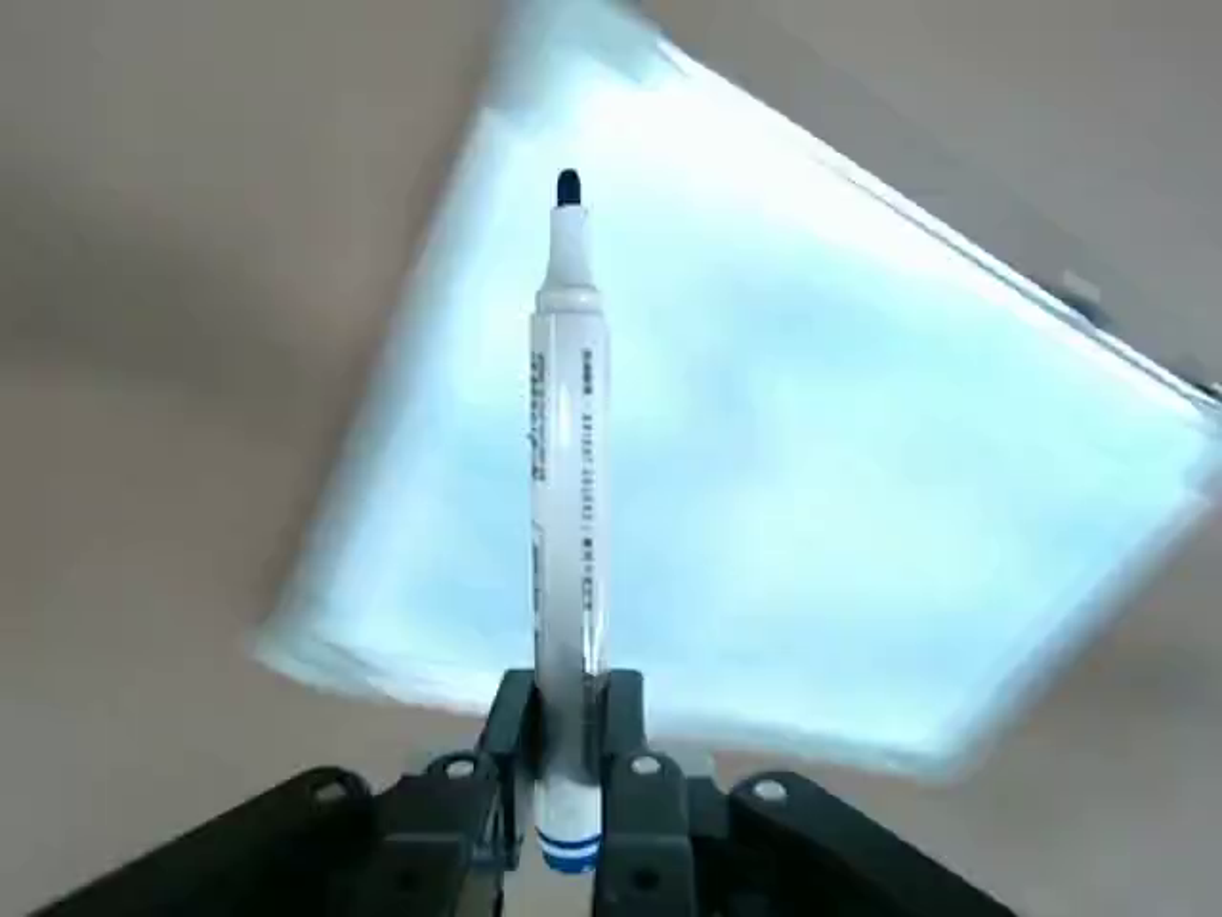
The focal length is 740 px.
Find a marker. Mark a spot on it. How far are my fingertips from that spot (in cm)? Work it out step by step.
Where the fingertips would meet: pixel (575, 709), depth ≈ 15.6 cm
Marker: pixel (566, 495), depth ≈ 13.8 cm
Forward = object depth - fingertip depth = 13.8 - 15.6 = -1.8 cm
Right of the fingertips ≈ -0.1 cm
Down from the fingertips ≈ -4.6 cm
Total distance = √(forward² + right² + down²) = √((-1.8)² + (-0.1)² + (-4.6)²) = 4.9 cm
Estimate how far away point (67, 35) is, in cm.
21.5
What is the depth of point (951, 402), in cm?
36.4
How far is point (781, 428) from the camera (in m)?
0.346
